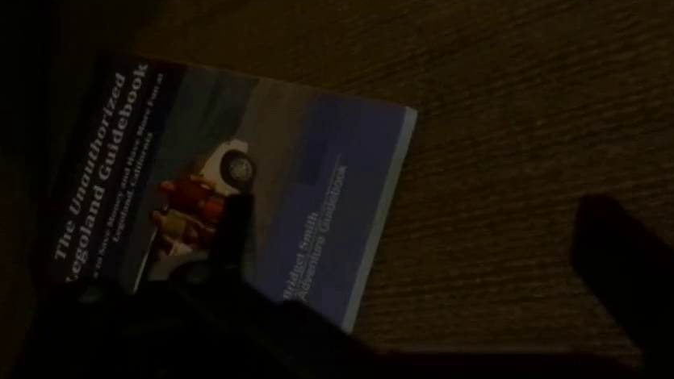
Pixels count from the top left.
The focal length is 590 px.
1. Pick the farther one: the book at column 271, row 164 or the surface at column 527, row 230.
The book at column 271, row 164.
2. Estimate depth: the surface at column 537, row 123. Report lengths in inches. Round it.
9 in.
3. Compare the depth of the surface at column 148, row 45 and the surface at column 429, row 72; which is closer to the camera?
The surface at column 429, row 72.
